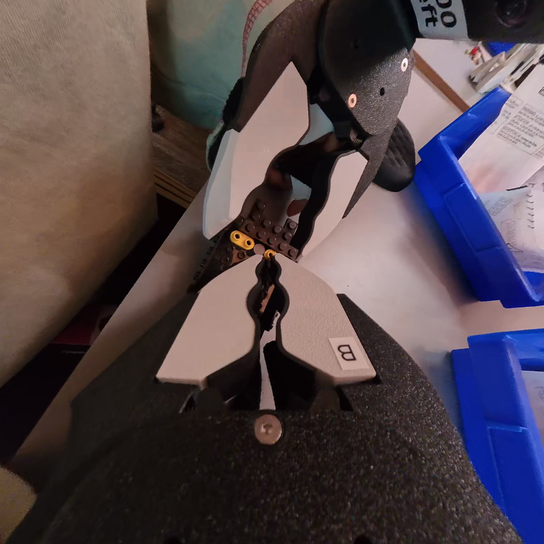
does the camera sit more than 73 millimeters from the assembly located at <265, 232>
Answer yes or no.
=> yes
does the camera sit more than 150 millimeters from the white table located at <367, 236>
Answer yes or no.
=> yes
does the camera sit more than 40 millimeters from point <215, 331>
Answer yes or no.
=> yes
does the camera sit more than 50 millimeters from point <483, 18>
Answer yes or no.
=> yes
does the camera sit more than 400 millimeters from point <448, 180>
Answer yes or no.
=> no
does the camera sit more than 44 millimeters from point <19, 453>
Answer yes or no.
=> yes
